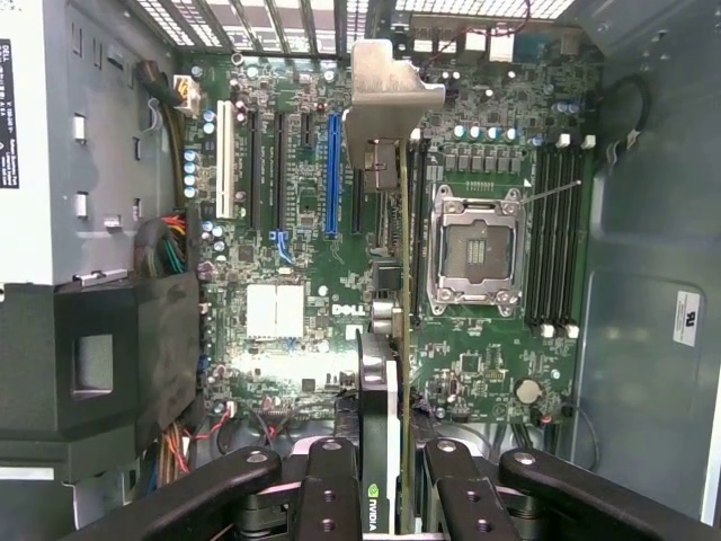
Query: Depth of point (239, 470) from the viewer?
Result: Looks like 3.7 inches.
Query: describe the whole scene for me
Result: A robot gripper is holding an NVIDIA card edge-on above an open computer case. Below it is a green motherboard with expansion slots, memory slots and a metal-framed socket. Grey metal panels, a black plastic shroud and coloured cables surround the board.
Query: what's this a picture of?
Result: It shows the inside of an opened desktop computer, with a gripper holding a graphics card over the board.
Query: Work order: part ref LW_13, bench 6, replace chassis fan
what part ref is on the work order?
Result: LW_13
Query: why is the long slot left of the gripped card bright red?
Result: It isn't red, that long slot is blue.
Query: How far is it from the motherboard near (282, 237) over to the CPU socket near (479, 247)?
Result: The distance is about 6.1 inches.
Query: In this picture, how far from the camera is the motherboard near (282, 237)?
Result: Estimated at 13.3 inches.
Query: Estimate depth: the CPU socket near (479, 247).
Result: Maybe 13.8 inches.
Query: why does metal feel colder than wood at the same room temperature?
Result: Metal conducts heat away from your skin faster than wood does.
